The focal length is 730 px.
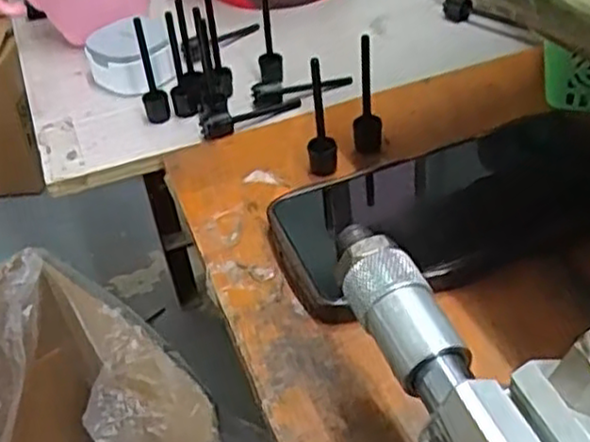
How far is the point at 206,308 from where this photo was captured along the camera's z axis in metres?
1.278

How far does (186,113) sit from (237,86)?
3.5 cm

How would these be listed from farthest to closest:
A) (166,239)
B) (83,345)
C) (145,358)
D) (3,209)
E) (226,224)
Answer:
(3,209), (166,239), (83,345), (145,358), (226,224)

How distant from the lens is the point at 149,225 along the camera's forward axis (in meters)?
1.418

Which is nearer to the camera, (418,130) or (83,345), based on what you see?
(418,130)

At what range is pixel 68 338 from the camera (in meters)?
0.847

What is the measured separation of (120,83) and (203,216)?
0.143m

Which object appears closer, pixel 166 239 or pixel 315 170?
pixel 315 170

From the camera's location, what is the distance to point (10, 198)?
152.6 cm

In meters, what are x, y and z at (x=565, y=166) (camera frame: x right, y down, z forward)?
(0.167, -0.034, 0.455)

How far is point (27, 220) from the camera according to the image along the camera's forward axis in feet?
4.932

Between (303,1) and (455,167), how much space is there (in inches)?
6.66

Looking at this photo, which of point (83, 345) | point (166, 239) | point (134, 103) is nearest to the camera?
point (134, 103)

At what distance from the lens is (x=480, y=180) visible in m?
0.494

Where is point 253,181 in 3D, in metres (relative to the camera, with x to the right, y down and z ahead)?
(-0.022, -0.021, 0.377)

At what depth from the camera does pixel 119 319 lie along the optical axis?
67.6 cm

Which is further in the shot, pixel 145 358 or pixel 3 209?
pixel 3 209

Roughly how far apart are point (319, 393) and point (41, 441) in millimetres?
706

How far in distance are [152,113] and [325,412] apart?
231 millimetres

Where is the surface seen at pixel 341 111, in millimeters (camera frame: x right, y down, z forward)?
(27, -63, 424)

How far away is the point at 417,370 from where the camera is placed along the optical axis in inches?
7.77

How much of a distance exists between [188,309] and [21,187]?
1.663 ft

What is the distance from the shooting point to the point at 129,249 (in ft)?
4.730
